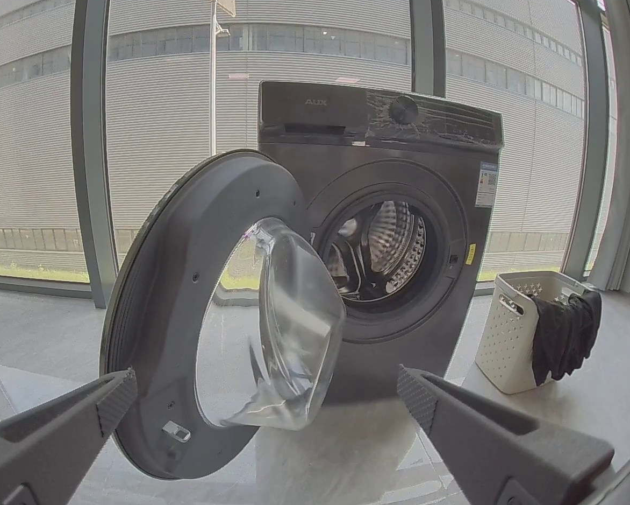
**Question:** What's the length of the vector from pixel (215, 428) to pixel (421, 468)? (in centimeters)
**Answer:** 60.7

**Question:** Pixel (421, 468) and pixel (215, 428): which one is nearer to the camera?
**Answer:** pixel (215, 428)

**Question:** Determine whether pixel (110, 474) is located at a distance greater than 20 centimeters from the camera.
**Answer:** yes

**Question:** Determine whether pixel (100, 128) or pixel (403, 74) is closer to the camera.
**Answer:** pixel (100, 128)

